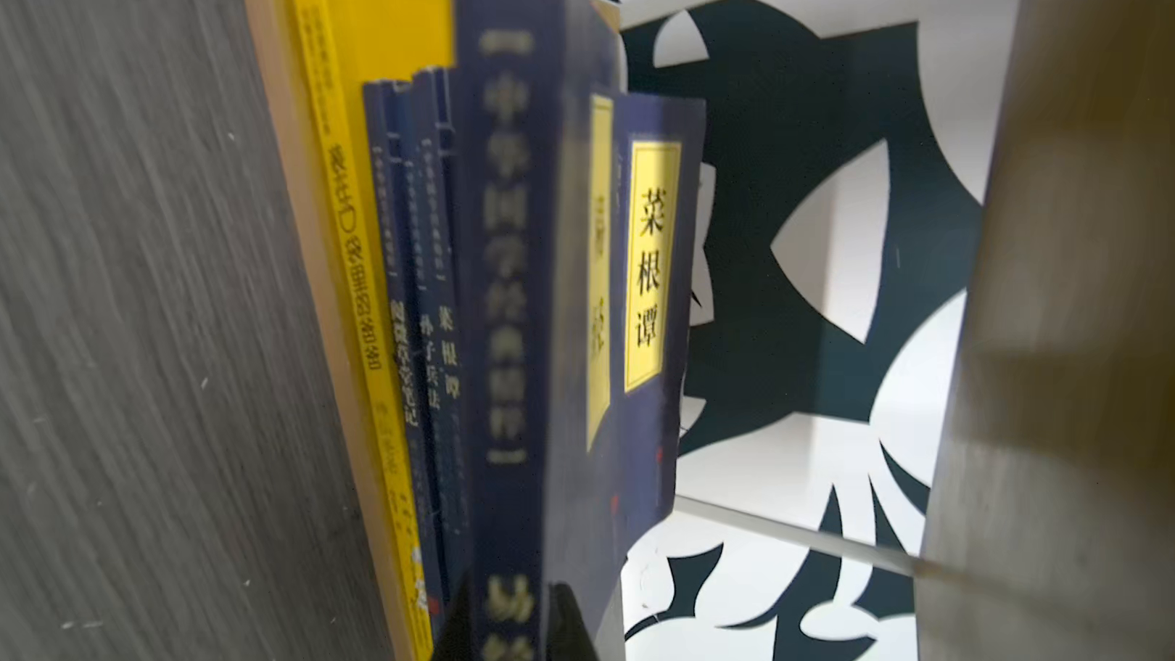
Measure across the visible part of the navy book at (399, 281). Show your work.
True span ≈ 15.1 cm
Edges: (385, 80), (424, 607)
Span in the image = sqrt((424 - 385)^2 + (607 - 80)^2) = 528 px
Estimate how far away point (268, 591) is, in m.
0.170
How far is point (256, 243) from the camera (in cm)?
15.5
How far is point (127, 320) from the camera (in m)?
0.130
